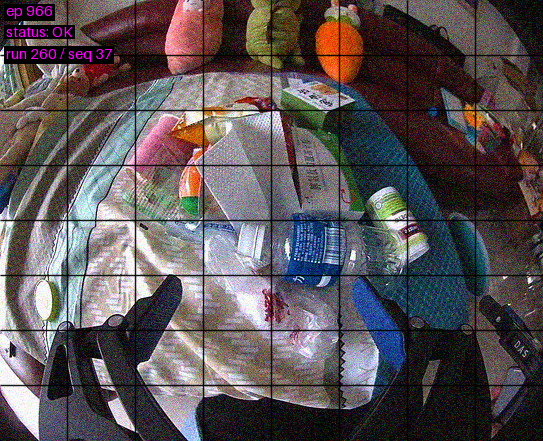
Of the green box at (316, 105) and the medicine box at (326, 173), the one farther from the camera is the green box.
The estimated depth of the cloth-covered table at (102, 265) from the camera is 7 inches.
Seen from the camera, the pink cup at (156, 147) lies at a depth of 8 inches.
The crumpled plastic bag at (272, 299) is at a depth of 6 inches.
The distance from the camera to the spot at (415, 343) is 2 inches.
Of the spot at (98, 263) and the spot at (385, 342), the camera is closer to the spot at (385, 342).
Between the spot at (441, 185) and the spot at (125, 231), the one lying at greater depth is the spot at (441, 185).
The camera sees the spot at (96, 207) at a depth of 8 inches.
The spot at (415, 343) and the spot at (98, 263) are 11 inches apart.
